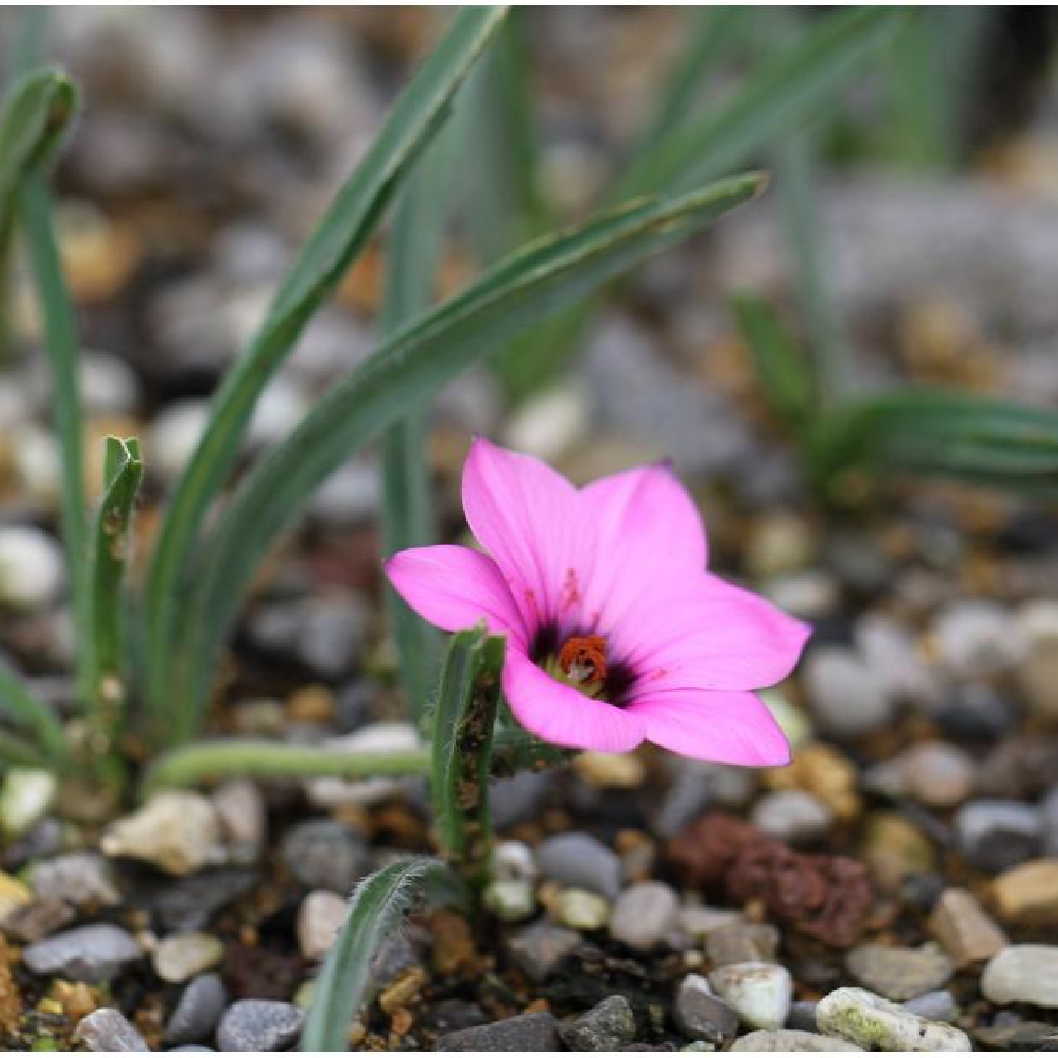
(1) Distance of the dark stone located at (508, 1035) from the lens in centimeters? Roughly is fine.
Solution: 19 centimeters.
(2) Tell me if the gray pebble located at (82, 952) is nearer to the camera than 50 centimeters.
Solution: Yep.
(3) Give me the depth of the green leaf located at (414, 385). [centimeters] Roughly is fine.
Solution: 20 centimeters.
